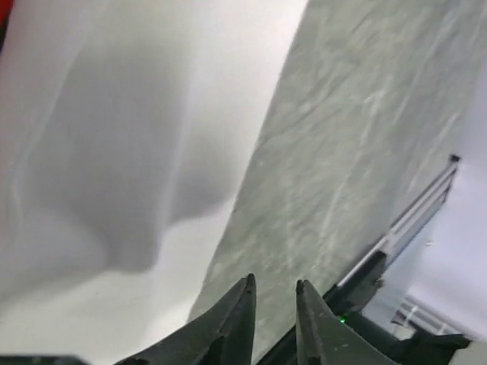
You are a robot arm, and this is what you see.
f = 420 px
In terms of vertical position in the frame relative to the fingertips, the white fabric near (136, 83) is further up.
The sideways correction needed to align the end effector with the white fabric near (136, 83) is 4.1 cm to the left.
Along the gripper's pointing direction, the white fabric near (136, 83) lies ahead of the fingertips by 3.4 cm.
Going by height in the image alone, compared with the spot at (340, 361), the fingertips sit higher.
